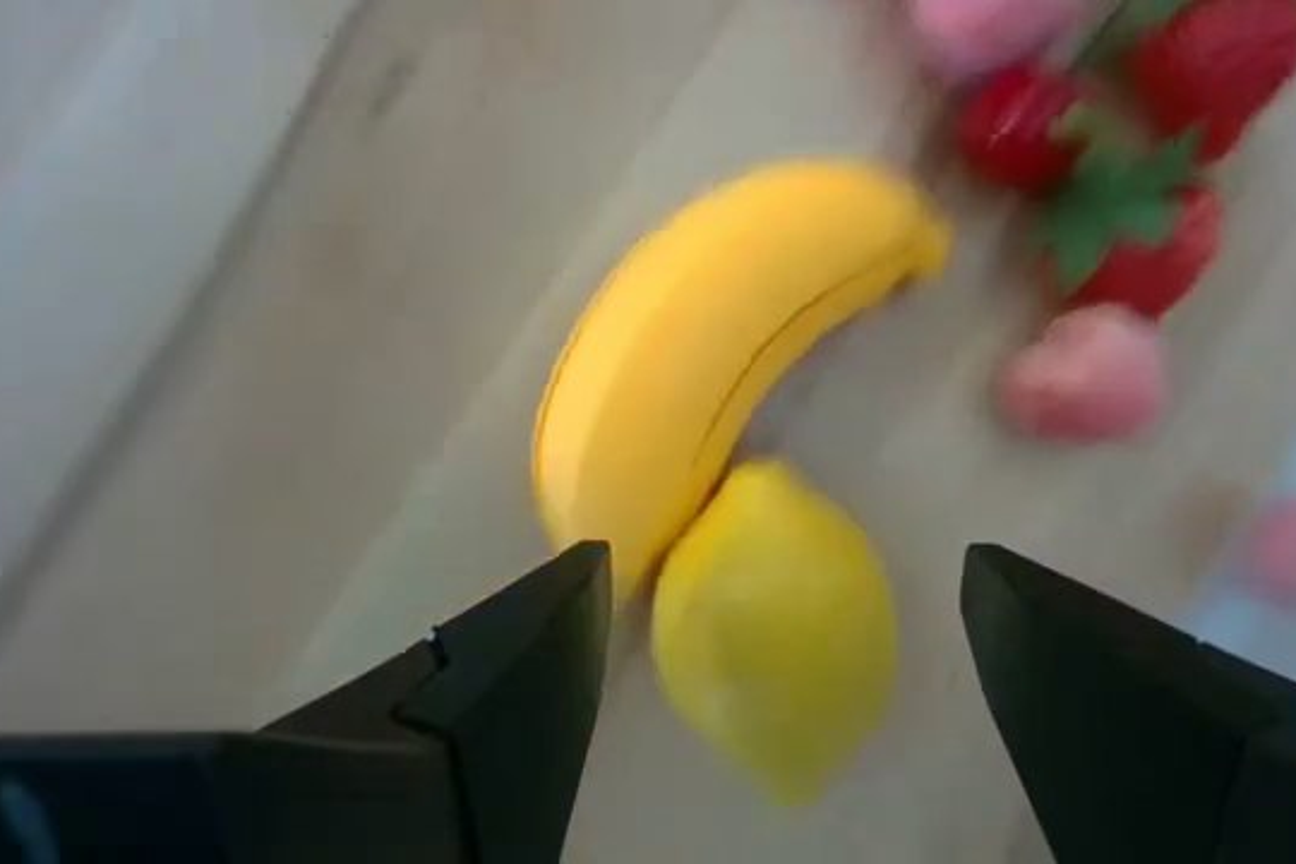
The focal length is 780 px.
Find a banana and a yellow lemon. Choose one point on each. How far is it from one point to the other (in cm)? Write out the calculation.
Banana: pixel (714, 337), depth ≈ 13.1 cm
Yellow lemon: pixel (771, 630), depth ≈ 12.9 cm
Offset across the image ≈ 5.0 cm
Depth offset = 13.1 − 12.9 = 0.2 cm
Total distance = √(offset across the image² + depth offset²) = √(5.0² + 0.2²) = 5.0 cm
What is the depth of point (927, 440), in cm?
16.8
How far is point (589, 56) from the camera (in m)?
0.153
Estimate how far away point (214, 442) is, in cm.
14.5
